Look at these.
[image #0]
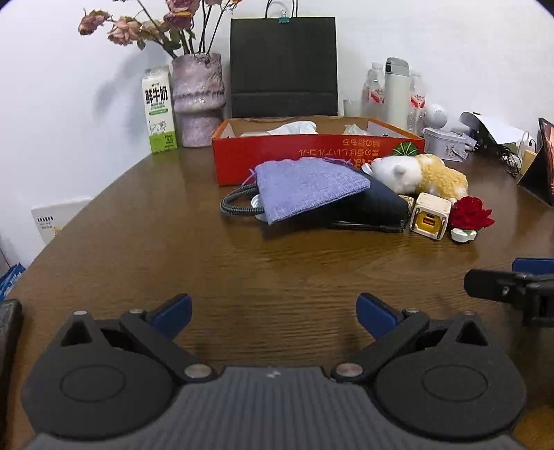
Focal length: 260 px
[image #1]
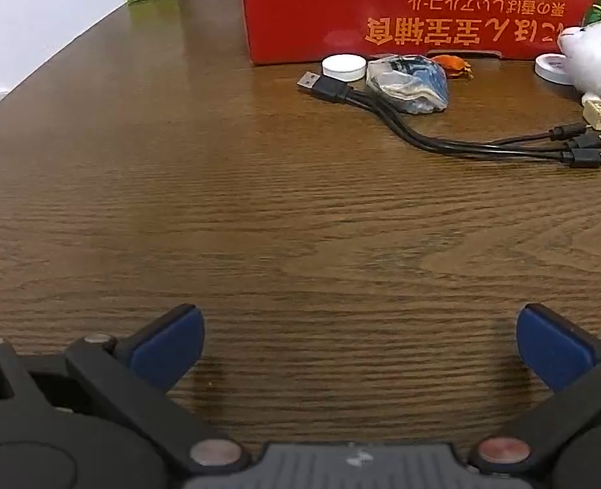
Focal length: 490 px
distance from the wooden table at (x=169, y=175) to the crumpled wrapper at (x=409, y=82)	14 centimeters.
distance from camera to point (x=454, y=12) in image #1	31 centimeters.
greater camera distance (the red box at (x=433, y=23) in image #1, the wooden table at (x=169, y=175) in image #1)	The red box.
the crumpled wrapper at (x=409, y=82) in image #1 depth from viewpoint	26 centimeters.
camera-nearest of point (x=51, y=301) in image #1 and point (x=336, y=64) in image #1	Point (x=51, y=301) in image #1.
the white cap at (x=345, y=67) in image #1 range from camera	31 centimeters.
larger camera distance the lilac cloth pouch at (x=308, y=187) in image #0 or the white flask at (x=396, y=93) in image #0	The white flask.
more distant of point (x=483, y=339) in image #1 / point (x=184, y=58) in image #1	Point (x=184, y=58) in image #1.
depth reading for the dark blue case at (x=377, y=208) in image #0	23 centimeters.
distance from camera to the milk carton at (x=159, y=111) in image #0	56 centimeters.
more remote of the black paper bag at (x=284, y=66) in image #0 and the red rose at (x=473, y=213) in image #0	The black paper bag.
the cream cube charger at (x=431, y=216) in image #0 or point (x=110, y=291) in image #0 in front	Point (x=110, y=291) in image #0.
